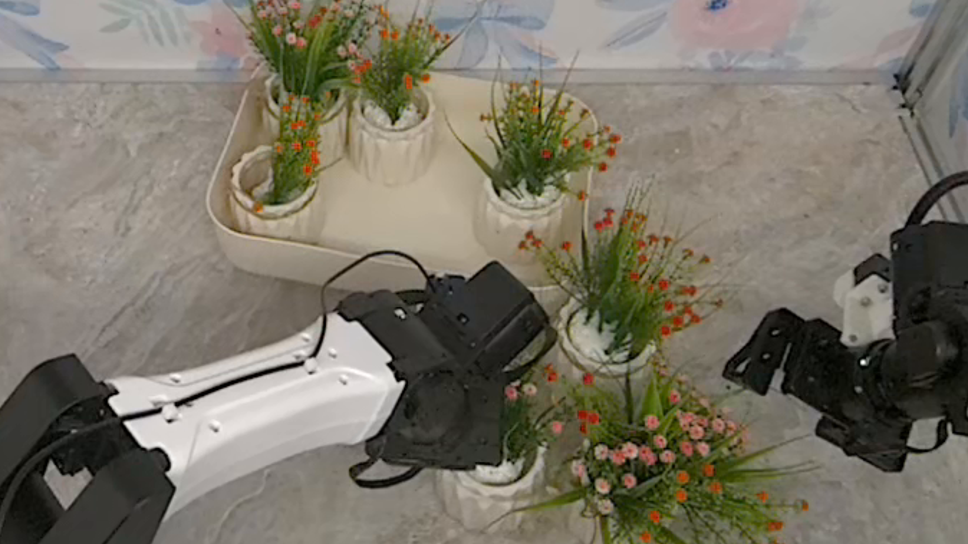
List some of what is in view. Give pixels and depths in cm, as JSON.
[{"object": "pink flowered potted gypsophila", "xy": [302, 45], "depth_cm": 104.2}, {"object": "orange flowered potted gypsophila", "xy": [283, 172], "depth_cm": 102.9}, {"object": "large pink flowered potted plant", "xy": [667, 475], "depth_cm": 76.3}]
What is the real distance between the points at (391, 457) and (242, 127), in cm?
42.1
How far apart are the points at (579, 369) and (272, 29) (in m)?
0.44
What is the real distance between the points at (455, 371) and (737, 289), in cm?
51.6
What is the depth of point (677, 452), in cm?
77.8
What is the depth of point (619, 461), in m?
0.77
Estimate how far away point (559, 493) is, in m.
0.80
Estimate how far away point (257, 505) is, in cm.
92.0
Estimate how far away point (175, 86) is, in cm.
122.8
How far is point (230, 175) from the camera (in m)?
1.04
